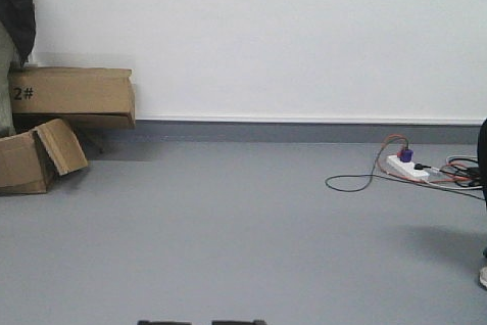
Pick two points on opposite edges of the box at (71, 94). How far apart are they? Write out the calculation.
Real size ≈ 26.1 cm
Edges: (71, 67), (71, 124)
Apparent size = 124 − 67 = 57 px
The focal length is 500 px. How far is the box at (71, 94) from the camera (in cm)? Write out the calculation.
Distance = focal length × real size / apparent size = 500 × 26.1 / 57 = 228.9 cm
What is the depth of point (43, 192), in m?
2.053
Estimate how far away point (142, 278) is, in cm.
158.9
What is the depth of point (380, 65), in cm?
232.6
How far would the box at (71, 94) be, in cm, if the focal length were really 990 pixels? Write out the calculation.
Distance = focal length × real size / apparent size = 990 × 26.1 / 57 = 453.3 cm
